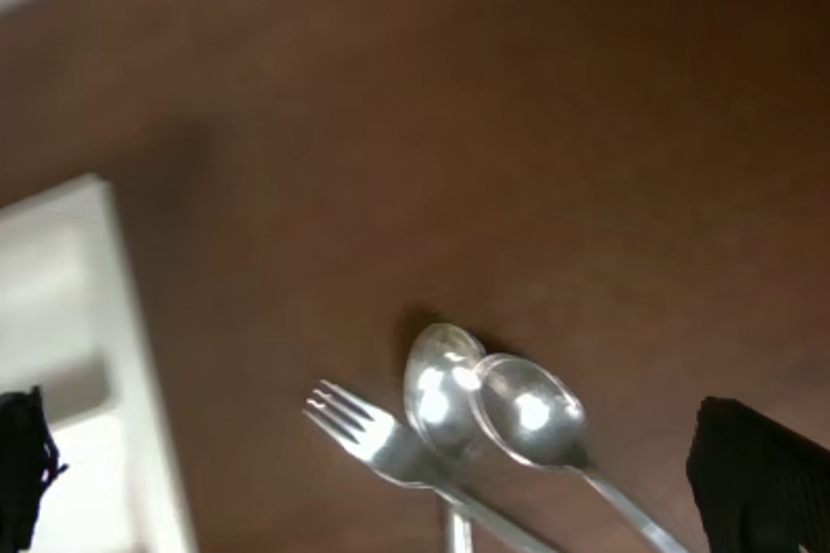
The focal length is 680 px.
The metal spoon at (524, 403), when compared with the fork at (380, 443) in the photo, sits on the right.
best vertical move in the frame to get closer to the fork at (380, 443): down
